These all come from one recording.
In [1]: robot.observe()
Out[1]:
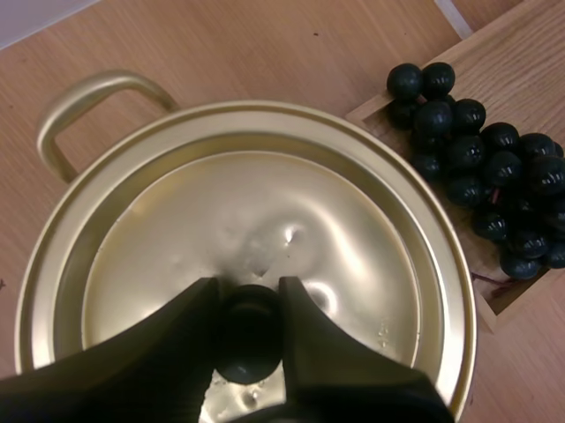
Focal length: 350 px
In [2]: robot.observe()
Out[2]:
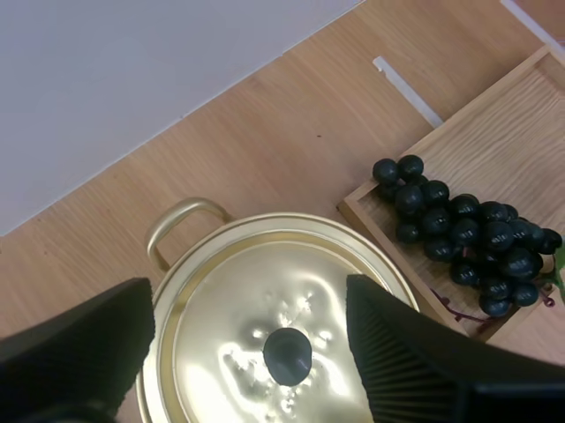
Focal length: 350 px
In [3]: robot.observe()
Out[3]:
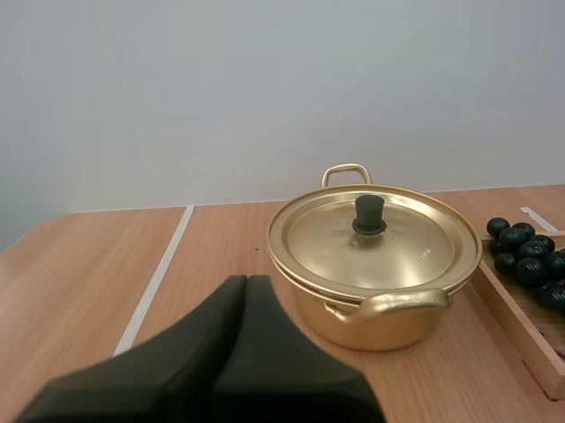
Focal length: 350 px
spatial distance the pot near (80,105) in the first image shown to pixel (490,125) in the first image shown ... 21.2cm
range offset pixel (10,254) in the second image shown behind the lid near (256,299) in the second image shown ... 6.5cm
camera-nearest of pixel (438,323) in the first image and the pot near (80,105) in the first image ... the pot near (80,105) in the first image
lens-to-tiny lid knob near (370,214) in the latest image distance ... 27.3cm
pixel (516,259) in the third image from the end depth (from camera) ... 20.5cm
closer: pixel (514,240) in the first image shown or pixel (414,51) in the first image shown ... pixel (514,240) in the first image shown
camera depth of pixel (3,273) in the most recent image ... 38.9cm
